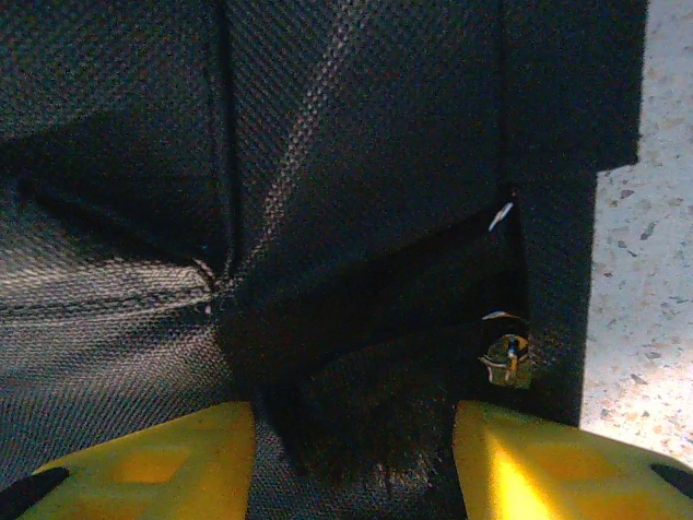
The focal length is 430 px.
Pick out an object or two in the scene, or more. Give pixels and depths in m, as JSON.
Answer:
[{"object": "bag", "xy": [359, 141], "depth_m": 0.088}]

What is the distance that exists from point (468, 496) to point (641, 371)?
0.199 feet

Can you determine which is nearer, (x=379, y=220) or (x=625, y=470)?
(x=625, y=470)

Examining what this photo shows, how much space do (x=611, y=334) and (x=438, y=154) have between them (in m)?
0.068

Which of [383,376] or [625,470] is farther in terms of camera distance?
[383,376]

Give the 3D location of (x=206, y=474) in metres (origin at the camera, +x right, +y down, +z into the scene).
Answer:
(-0.022, 0.033, 0.066)

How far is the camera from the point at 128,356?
0.089 meters

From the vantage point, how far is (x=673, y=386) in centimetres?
10.9

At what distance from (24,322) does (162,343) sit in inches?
1.13

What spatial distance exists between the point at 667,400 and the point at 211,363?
0.115 meters

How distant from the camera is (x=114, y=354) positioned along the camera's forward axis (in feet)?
0.292

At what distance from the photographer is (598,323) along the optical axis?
111mm

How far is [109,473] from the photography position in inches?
2.55

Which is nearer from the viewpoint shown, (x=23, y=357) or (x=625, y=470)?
(x=625, y=470)

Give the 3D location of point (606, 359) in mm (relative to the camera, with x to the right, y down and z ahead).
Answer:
(69, 27, 112)

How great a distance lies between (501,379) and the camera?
95 mm

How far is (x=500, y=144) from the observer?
0.294 feet

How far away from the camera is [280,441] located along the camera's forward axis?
3.67 inches
